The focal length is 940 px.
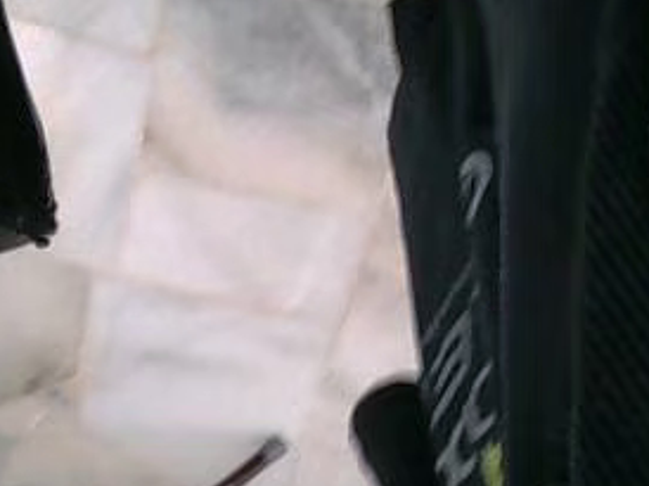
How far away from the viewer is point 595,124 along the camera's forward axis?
110mm

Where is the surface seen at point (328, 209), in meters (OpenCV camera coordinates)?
(0.002, -0.031, 0.940)

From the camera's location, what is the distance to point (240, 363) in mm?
1052

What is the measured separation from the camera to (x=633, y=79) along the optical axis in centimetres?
10.7

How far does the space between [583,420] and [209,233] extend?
2.879ft

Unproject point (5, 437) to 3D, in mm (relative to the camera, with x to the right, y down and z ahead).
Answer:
(-404, 247, 1161)

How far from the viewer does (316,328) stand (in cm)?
101.4

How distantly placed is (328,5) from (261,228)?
0.23 metres

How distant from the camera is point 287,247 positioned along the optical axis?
0.97 m

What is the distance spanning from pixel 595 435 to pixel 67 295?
0.98 metres

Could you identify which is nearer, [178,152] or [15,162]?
[15,162]

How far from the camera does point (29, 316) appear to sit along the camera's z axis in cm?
104.7

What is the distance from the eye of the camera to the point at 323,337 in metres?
1.02

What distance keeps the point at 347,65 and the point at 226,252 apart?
0.772 feet

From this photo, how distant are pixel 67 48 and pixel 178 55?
4.14 inches

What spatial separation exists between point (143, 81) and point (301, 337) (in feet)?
1.06

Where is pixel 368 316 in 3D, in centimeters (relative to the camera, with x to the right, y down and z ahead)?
(4.5, 7.9, 100.0)

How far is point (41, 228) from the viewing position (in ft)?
0.32

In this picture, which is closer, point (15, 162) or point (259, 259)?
point (15, 162)

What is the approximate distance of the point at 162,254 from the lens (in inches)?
38.72
